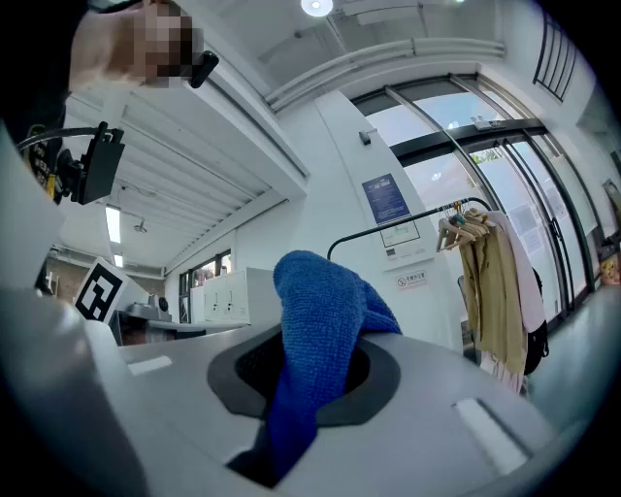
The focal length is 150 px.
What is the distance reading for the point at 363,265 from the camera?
121.2cm

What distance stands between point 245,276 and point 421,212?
158.0 centimetres

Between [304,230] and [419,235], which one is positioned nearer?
[419,235]

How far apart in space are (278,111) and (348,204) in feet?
9.38

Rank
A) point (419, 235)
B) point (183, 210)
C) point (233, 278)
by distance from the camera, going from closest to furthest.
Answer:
point (419, 235) < point (233, 278) < point (183, 210)

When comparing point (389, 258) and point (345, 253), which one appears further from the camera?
point (345, 253)

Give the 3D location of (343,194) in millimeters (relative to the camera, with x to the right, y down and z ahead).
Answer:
(344, -528, 1422)

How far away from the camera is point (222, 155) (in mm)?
1224

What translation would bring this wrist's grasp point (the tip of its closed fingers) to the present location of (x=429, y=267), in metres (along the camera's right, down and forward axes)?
(0.935, 0.109, 0.846)

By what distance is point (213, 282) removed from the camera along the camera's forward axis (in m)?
1.41

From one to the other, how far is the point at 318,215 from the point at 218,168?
1231mm

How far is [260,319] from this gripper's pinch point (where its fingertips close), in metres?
1.27

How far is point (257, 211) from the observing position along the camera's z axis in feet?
6.32

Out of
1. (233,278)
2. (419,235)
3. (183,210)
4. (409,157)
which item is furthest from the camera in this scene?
(183,210)

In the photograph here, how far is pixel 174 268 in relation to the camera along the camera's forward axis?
342.0 cm

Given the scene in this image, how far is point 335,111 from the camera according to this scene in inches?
70.29

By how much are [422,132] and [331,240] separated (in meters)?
2.10

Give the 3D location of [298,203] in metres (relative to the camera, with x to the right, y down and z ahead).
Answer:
(-0.138, -0.511, 1.690)

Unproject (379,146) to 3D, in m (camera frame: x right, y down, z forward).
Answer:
(0.756, -1.089, 1.320)

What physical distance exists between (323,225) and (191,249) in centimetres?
316.2

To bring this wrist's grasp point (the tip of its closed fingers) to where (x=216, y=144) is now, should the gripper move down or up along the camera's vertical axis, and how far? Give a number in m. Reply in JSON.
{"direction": "up", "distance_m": 0.845}

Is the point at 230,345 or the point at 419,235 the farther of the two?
the point at 419,235

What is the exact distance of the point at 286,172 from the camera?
1317mm

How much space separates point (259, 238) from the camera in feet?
6.19

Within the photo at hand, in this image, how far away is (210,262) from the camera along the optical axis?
3086 millimetres

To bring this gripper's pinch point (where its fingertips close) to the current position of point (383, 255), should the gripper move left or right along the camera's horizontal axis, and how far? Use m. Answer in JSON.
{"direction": "right", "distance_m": 0.606}

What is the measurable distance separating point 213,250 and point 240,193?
1.58 m
